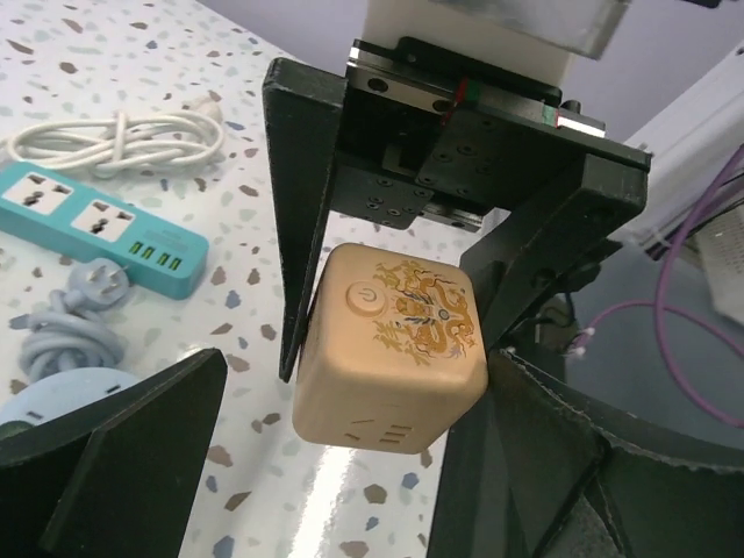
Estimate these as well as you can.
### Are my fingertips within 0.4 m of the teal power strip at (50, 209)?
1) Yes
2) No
1

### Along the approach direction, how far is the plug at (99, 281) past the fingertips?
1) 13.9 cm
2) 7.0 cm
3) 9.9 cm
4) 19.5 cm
1

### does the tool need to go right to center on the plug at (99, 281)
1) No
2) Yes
1

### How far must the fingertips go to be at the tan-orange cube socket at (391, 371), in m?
0.016 m.

